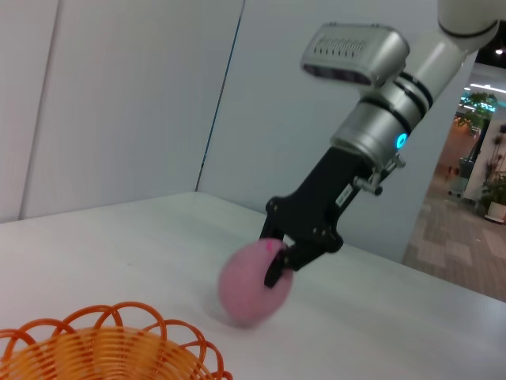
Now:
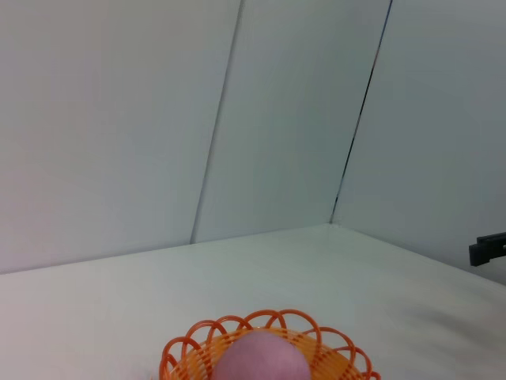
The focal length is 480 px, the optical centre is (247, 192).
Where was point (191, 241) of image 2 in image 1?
[20, 217]
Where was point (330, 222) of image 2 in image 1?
[196, 189]
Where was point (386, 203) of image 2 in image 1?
[251, 170]
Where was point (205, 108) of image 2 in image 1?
[29, 51]
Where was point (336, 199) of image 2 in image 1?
[201, 165]
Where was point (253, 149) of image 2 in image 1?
[98, 106]
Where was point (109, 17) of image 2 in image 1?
out of view
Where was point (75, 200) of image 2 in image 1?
out of view
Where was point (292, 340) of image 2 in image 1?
[129, 340]
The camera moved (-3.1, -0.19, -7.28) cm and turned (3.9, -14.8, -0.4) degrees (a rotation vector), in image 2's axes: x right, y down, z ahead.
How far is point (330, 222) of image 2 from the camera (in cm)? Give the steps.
Same point in image 1: (196, 189)
Lens distortion: small
Corrected for the turn = (196, 189) rotated by (-3.9, 14.8, 0.4) degrees = (321, 222)
Disparity in x = 321 - 330 = -9 px, too small to triangulate
Depth ≈ 97.7 cm
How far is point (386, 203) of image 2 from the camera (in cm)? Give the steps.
Same point in image 1: (251, 170)
Lens distortion: small
Corrected for the turn = (251, 170) rotated by (-3.9, 14.8, 0.4) degrees = (378, 203)
Disparity in x = 378 - 386 = -8 px, too small to triangulate
Depth ≈ 92.1 cm
